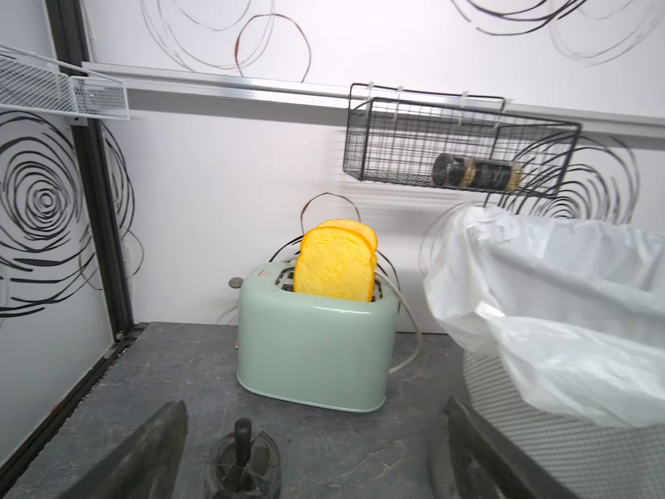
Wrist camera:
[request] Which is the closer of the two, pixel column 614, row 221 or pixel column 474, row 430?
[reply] pixel column 474, row 430
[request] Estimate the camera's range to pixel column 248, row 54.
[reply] 44.3 cm
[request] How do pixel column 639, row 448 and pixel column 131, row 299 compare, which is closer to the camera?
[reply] pixel column 639, row 448
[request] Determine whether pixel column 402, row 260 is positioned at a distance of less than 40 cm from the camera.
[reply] no
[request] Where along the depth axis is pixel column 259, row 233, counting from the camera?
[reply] 54.6 cm
